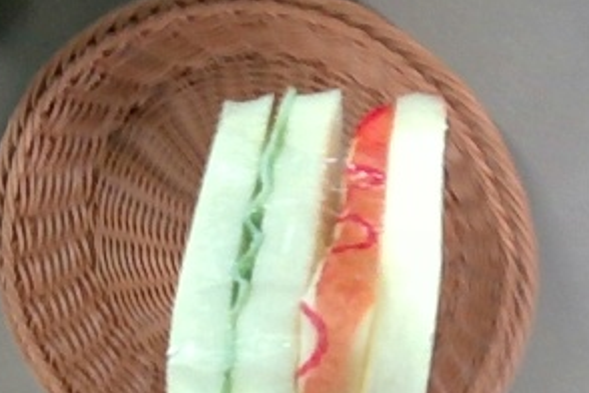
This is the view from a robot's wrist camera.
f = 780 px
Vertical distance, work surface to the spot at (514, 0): 0 centimetres.
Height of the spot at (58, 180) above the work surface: 3 centimetres.
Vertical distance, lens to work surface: 43 centimetres.
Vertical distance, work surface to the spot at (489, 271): 4 centimetres.
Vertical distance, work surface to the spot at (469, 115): 6 centimetres.
